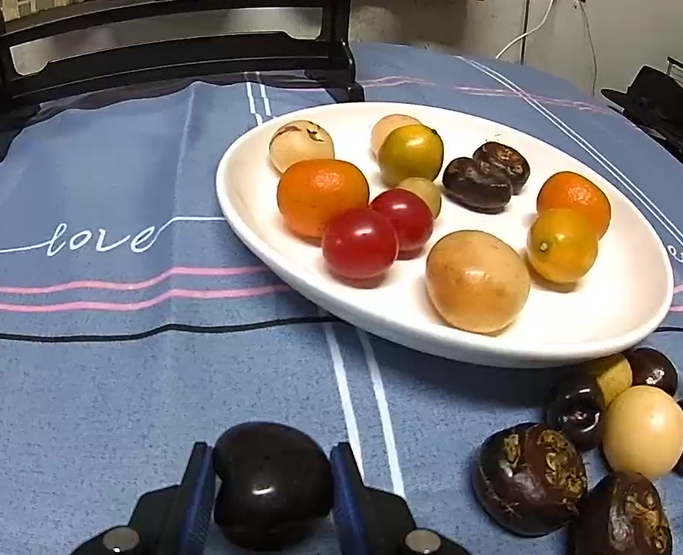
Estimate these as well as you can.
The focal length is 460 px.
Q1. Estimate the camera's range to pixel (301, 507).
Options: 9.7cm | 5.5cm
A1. 9.7cm

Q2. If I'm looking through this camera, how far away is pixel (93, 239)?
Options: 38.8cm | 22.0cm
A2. 22.0cm

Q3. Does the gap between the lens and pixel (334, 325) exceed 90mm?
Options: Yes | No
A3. Yes

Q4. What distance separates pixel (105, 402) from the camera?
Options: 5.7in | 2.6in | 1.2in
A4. 5.7in

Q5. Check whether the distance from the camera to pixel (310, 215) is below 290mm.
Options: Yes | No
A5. Yes

